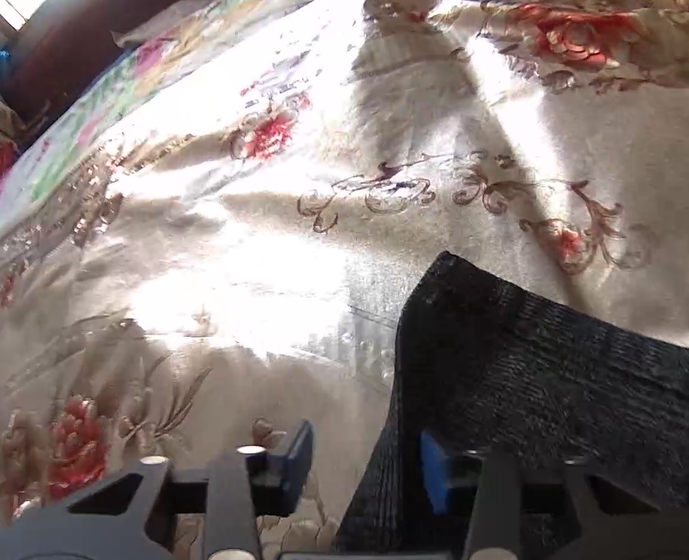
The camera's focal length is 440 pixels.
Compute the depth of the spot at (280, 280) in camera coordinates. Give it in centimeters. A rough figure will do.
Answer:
24 centimeters
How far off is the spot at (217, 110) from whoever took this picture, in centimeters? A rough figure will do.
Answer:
39 centimeters
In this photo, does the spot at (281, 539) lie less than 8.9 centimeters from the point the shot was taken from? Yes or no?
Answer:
No
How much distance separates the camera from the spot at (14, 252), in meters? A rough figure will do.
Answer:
0.53 meters
